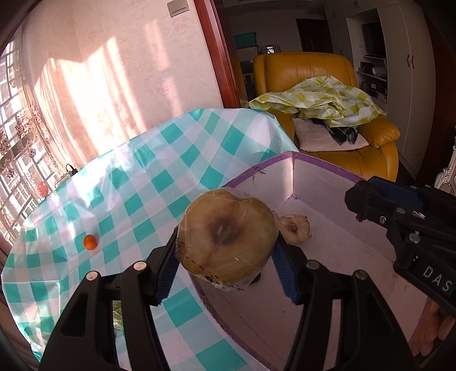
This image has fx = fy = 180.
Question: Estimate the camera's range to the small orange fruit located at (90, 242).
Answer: 354 mm.

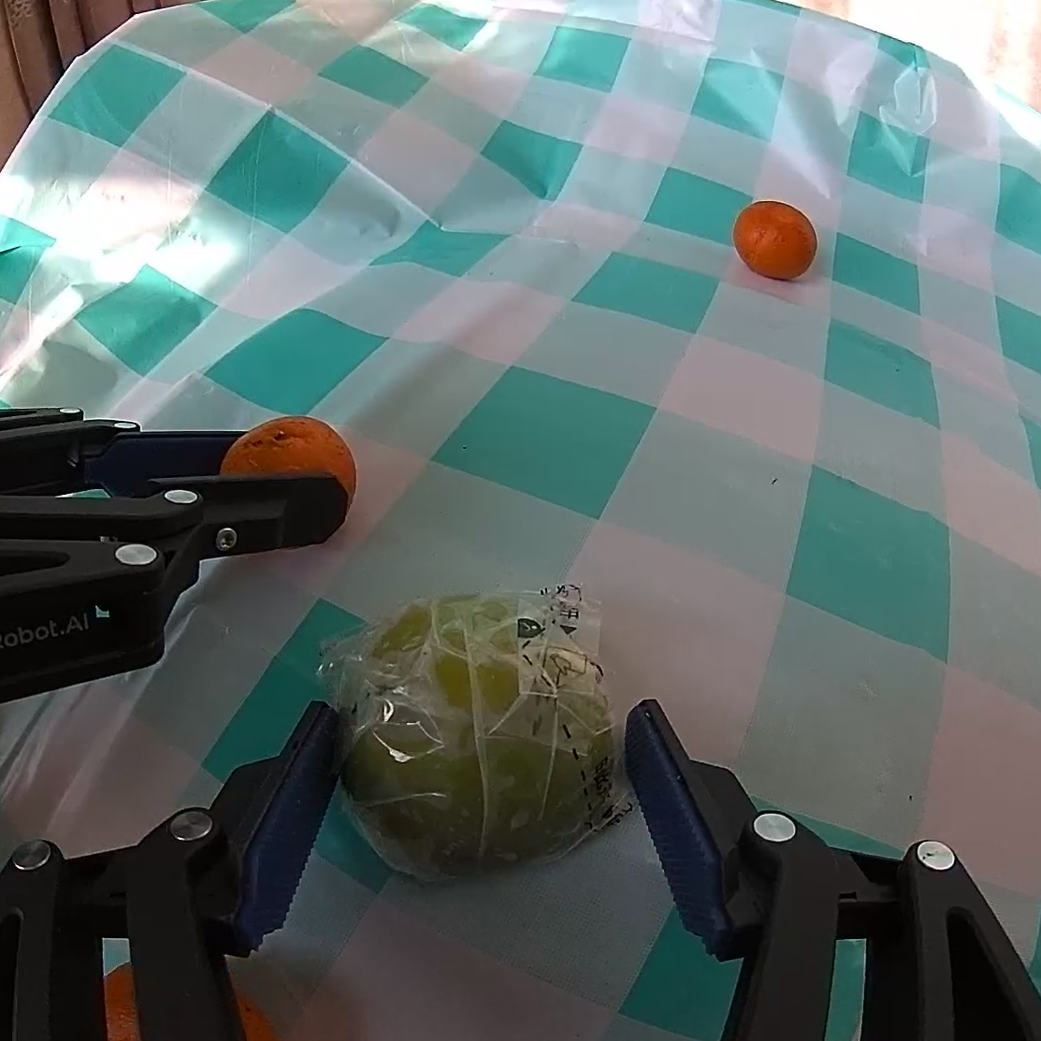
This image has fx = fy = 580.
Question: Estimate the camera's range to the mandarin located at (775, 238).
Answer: 221 mm.

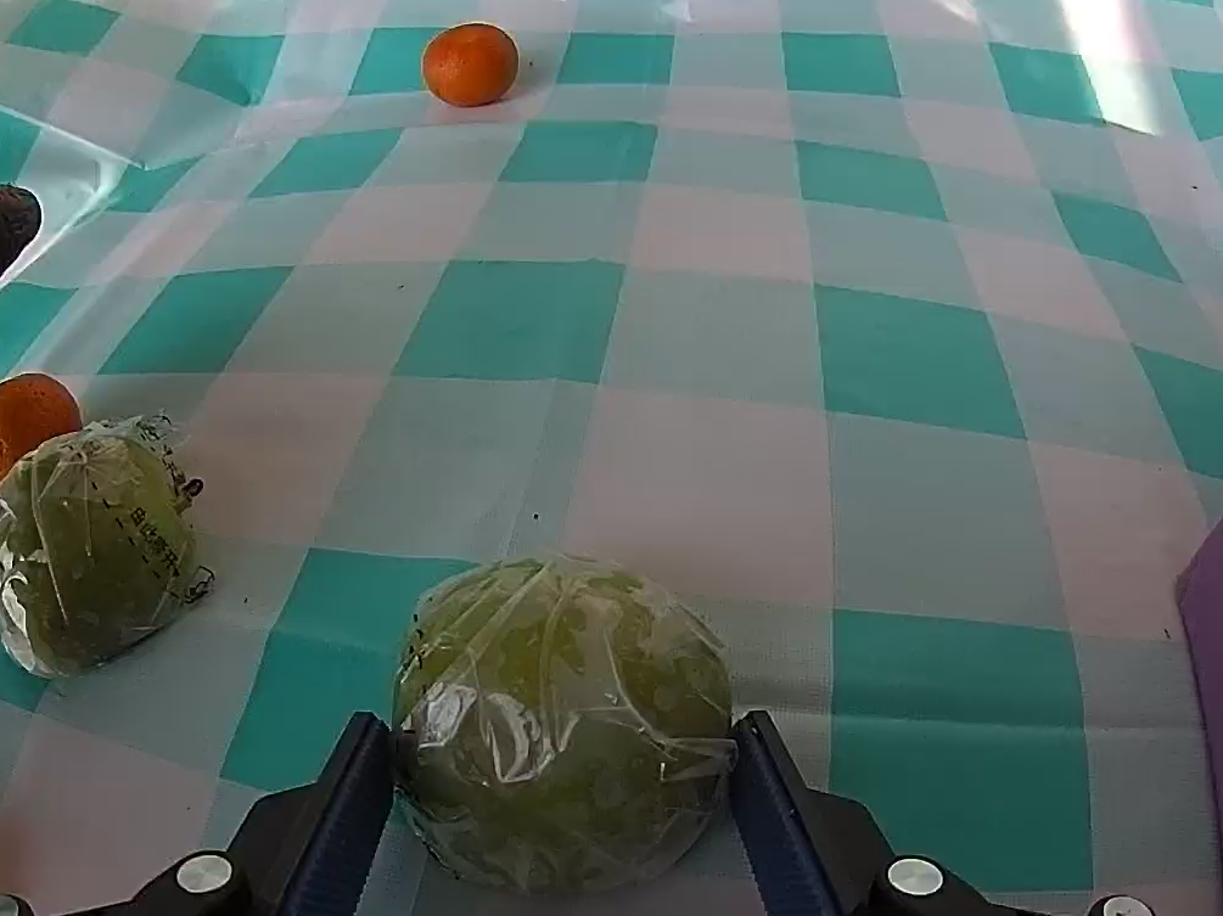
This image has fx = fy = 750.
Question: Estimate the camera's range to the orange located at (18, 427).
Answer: 163 mm.

